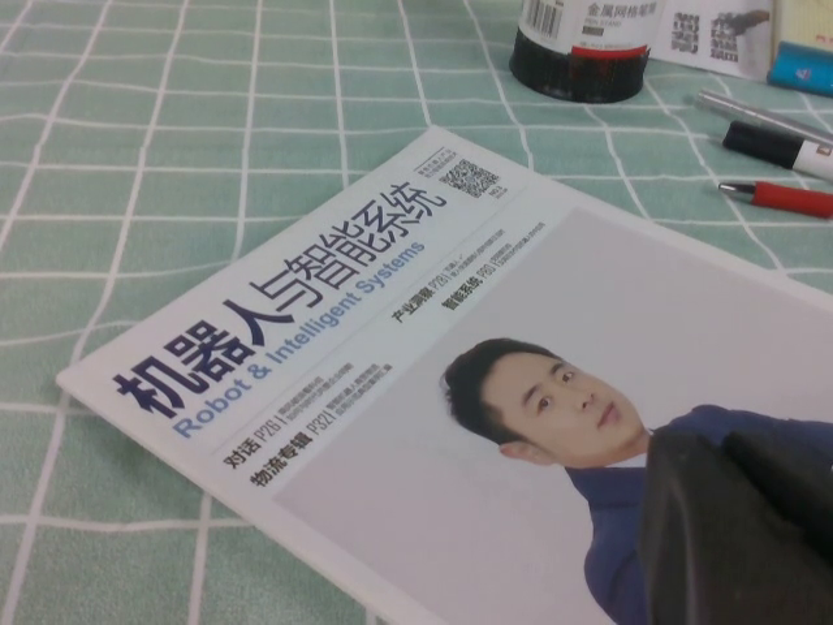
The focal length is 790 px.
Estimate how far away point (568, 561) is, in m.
0.227
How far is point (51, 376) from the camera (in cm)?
27.4
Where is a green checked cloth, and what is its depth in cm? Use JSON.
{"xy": [175, 129], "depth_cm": 41.0}
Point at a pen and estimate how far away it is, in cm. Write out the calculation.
Location: (788, 150)
Edge pixels: (776, 165), (786, 134)
Span in the image = sqrt((786 - 776)^2 + (165 - 134)^2) = 33 px
Actual span: about 1.7 cm
Distance = focal length * actual span / span in the image = 790 * 1.7 / 33 = 40.7 cm
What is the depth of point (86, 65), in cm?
45.5
